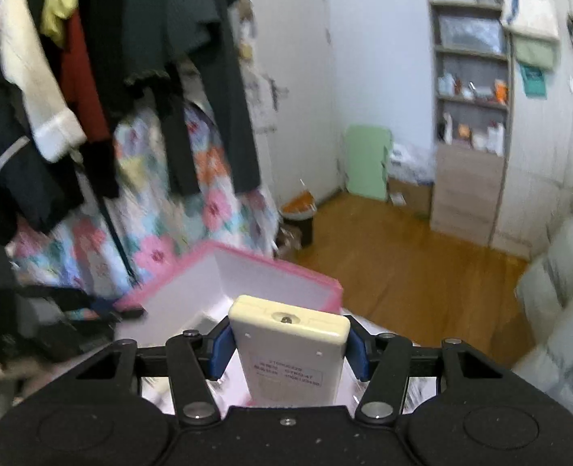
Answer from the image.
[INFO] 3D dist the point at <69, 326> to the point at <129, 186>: 741 millimetres
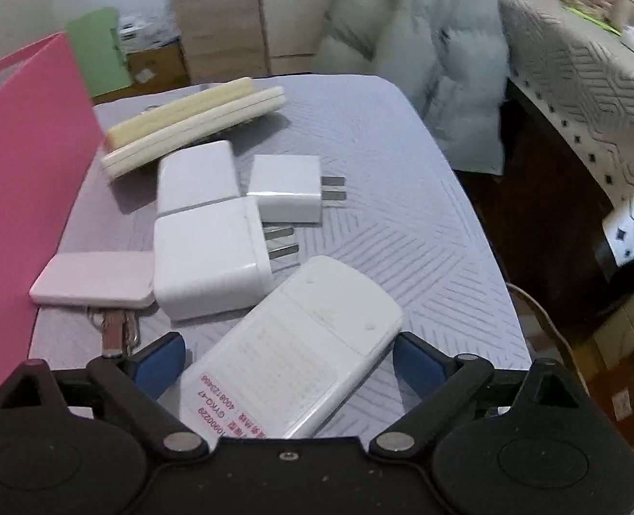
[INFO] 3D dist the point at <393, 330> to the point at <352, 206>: 104 millimetres
